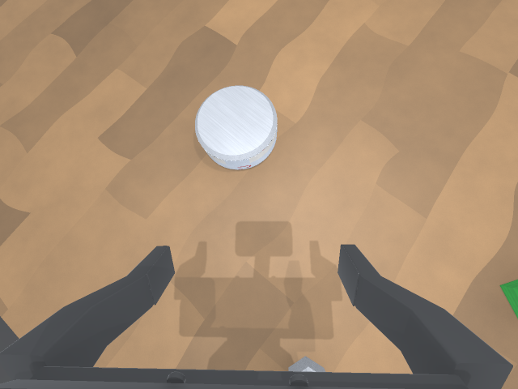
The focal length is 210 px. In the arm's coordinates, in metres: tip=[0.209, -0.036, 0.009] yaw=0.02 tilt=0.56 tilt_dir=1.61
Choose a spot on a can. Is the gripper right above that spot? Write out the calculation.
Can: at (237, 126)
Going straight down, the gripper lands at: (261, 251)
Error right in the picture: about -0.021 m
Error up in the picture: about 0.121 m
Picture right, in the arm's axes = (cos(yaw), sin(yaw)) = (cos(0.02), sin(0.02)) = (1.000, 0.020)
Picture up, in the arm's axes = (-sin(yaw), cos(yaw)) = (-0.020, 1.000)
Move = error right * picture right + error up * picture up = -0.021 * (1.000, 0.020) + 0.121 * (-0.020, 1.000) = (-0.023, 0.121) m
New position = tip + move = (0.209, -0.036) + (-0.023, 0.121) = (0.186, 0.085) m
Distance to move = sqrt((-0.023)^2 + 0.121^2) = 0.123 m
Lined up (within 0.02 m)? 0.123 >= 0.02, so no
